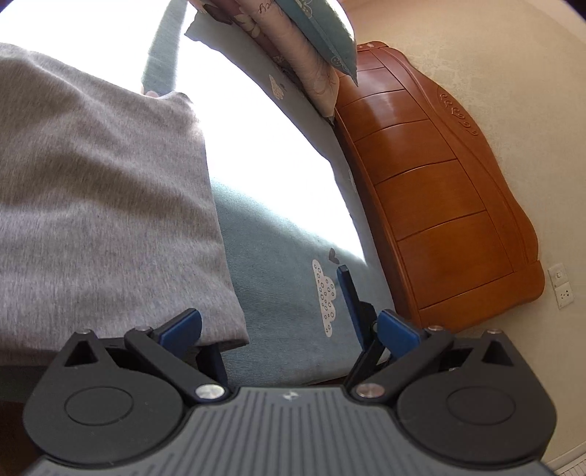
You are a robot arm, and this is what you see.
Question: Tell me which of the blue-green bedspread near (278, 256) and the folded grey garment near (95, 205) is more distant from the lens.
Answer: the blue-green bedspread

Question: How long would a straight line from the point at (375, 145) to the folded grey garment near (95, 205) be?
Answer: roughly 1.128 m

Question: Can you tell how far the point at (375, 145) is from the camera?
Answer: roughly 1.072 m

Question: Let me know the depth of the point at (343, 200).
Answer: roughly 0.786 m

